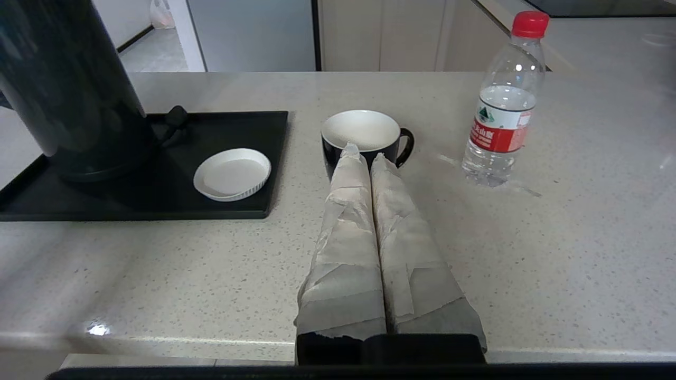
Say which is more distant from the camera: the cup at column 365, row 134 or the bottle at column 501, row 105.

cup

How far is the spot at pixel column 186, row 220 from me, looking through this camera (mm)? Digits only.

416

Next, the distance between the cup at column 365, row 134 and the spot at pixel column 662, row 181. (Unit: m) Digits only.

0.402

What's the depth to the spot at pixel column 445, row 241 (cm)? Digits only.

38.7

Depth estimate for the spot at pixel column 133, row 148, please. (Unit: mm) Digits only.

488

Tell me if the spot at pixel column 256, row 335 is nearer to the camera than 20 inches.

yep

